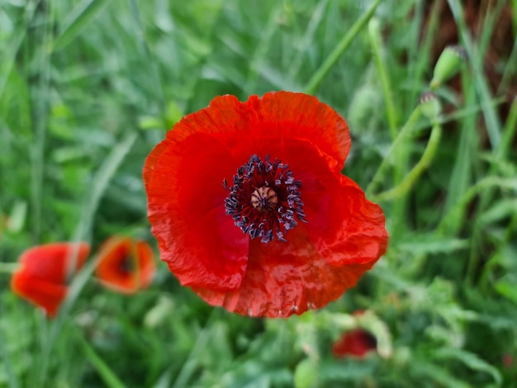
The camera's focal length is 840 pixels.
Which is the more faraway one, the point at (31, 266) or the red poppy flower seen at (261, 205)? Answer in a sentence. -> The point at (31, 266) is further away.
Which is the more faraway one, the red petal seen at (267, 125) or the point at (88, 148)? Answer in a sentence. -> The point at (88, 148) is further away.
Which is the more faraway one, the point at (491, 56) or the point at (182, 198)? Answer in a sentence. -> The point at (491, 56) is further away.
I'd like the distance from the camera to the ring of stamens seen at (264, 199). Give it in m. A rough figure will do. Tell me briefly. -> Approximately 0.27 m.
